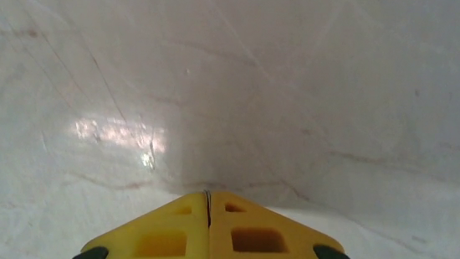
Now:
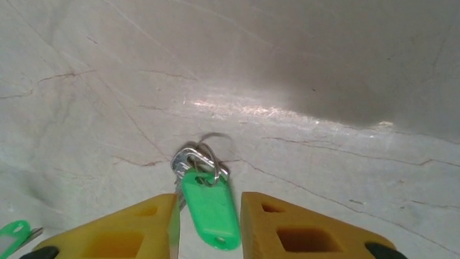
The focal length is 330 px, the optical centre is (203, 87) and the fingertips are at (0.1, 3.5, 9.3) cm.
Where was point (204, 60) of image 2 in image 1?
[277, 37]
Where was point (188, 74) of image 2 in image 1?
[244, 54]
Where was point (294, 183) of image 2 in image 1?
[348, 215]
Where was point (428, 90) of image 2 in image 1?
out of view
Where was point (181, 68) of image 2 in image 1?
[235, 44]
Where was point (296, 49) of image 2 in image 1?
[415, 37]
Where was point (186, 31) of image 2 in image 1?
out of view
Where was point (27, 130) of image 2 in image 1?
out of view
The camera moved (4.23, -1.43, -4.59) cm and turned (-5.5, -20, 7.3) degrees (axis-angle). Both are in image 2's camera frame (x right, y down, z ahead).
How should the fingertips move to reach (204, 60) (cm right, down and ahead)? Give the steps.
Same point in image 1: (277, 37)
Lens distortion: small
Without the rotation = (277, 37) rotated by (5.5, 20, -7.3) degrees = (407, -26)
Disparity in x = 407 - 204 = 203 px
Pixels from centre = 407 - 203 = 204 px
Depth = (focal length · move right - pixels from centre · move ahead) / disparity = (330 · 4.23 - 204 · (-4.59)) / 203 = (1395.9 - (-936.36)) / 203 = 2332.26 / 203 = 11.5 cm
Right of the camera = (x - centre x) · depth / focal length = (204 - 203) · 11.5 / 330 = 0.0 cm
Down from the camera = (y - centre y) · depth / focal length = (60 - 87) · 11.5 / 330 = -0.9 cm
Offset = (right, down, depth) - fingertips = (0.0, -0.9, 11.5) - (0.1, 3.5, 9.3) = (-0.1, -4.4, 2.2) cm
If I closed now, would that point be between the fingertips? no
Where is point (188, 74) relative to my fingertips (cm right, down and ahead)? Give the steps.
Same point in image 1: (244, 54)
Lens distortion: small
Without the rotation = (244, 54) rotated by (5.5, 20, -7.3) degrees = (366, 2)
Disparity in x = 366 - 188 = 178 px
Pixels from centre = 366 - 203 = 163 px
Depth = (focal length · move right - pixels from centre · move ahead) / disparity = (330 · 4.23 - 163 · (-4.59)) / 178 = (1395.9 - (-748.17)) / 178 = 2144.07 / 178 = 12.0 cm
Right of the camera = (x - centre x) · depth / focal length = (188 - 203) · 12.0 / 330 = -0.5 cm
Down from the camera = (y - centre y) · depth / focal length = (74 - 87) · 12.0 / 330 = -0.5 cm
Offset = (right, down, depth) - fingertips = (-0.5, -0.5, 12.0) - (0.1, 3.5, 9.3) = (-0.6, -4.0, 2.7) cm
If I closed now, would that point be between the fingertips? no
